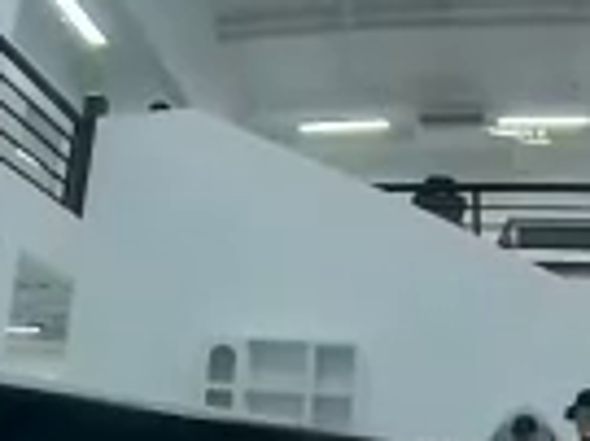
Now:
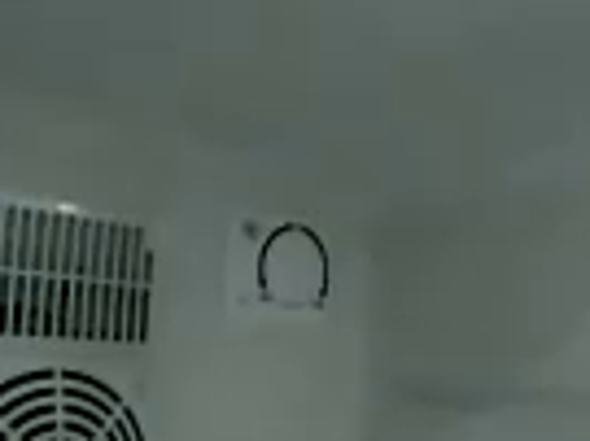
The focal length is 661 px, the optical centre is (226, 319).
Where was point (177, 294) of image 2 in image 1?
out of view
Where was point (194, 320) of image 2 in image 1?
out of view
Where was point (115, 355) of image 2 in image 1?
out of view
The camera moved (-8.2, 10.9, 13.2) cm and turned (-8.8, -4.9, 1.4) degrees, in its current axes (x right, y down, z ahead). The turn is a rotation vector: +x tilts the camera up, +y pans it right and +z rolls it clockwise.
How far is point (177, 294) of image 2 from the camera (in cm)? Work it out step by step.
Same point in image 1: out of view, so can't triangulate
Depth by eye: about 27.4 cm
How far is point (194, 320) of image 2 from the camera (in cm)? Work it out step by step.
Same point in image 1: out of view, so can't triangulate
Depth by eye: about 27.9 cm
